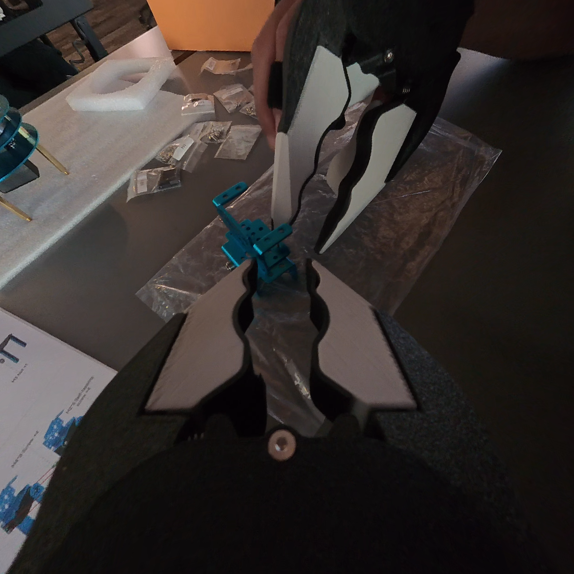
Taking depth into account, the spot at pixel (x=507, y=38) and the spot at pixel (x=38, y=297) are 51.6 centimetres apart.
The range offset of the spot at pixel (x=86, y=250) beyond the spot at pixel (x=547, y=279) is 6.8 centimetres.
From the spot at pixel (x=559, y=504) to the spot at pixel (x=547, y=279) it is 12.8 centimetres.
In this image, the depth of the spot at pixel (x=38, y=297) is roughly 21.9 centimetres.
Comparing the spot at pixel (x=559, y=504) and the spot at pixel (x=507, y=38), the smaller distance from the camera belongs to the spot at pixel (x=559, y=504).
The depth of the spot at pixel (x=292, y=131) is 13.3 centimetres.
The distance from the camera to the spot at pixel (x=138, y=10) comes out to 280.5 centimetres.
